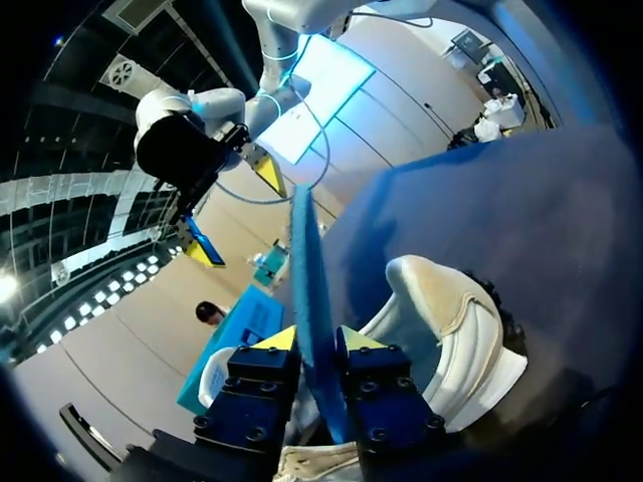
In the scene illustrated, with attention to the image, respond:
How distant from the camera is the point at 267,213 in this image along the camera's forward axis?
2261 millimetres

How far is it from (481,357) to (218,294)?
111.93 inches

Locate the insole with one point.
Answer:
(308, 262)

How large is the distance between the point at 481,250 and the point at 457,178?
193 millimetres

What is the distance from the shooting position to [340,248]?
63.3 cm

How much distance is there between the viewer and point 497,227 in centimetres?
17.7

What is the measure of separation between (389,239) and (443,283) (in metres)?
0.335

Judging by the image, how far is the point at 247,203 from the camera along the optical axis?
7.357ft

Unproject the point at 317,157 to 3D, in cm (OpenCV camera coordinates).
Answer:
(-1.7, -88.4, 198.6)

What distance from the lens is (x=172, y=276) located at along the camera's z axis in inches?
84.91

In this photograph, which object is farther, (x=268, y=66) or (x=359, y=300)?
(x=268, y=66)

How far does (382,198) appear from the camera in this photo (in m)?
0.610

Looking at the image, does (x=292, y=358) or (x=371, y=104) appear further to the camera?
(x=371, y=104)

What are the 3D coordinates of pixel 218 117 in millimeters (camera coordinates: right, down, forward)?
(-172, -218, 284)

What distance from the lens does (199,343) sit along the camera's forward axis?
1861 mm

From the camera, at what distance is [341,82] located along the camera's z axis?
3.998 feet

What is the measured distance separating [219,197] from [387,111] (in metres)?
2.090

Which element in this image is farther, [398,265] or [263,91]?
[263,91]
